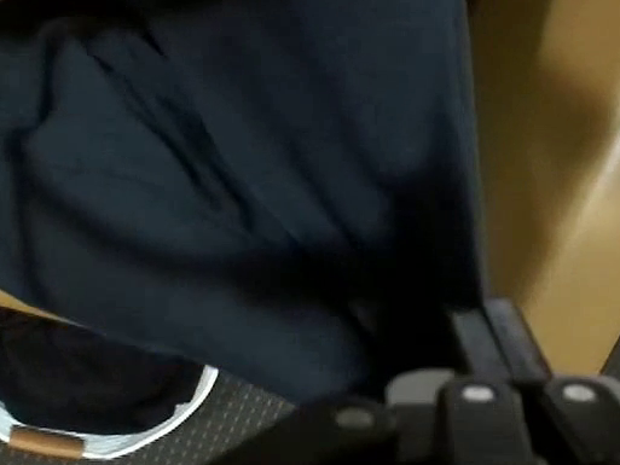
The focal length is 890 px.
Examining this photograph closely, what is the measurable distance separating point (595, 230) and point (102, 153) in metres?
0.69

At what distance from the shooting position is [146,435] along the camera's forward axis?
139.8 centimetres

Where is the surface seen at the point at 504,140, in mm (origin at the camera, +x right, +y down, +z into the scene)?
(193, -90, 882)

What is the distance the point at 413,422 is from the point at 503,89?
31.81 inches

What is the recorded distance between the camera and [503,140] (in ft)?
2.90

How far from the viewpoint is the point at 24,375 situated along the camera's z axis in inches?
51.69

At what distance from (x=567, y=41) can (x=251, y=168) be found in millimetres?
712

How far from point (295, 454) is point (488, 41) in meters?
0.87

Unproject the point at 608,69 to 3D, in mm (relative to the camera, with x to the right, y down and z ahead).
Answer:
(261, -142, 780)

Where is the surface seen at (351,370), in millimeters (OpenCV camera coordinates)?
(8, 28, 176)

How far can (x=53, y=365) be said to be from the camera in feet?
4.31

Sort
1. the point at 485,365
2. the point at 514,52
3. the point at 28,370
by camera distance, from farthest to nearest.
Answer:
1. the point at 28,370
2. the point at 514,52
3. the point at 485,365

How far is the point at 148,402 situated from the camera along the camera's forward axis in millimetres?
1404

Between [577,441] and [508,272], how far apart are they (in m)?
0.75

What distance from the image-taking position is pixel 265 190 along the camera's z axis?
7.16 inches

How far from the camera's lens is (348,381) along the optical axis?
17.6cm

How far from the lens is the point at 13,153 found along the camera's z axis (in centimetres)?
18.0

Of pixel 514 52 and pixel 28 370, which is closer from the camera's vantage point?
pixel 514 52

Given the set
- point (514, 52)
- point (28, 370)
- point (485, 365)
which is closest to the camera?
point (485, 365)

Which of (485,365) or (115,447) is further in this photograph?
(115,447)

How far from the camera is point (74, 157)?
0.18 m
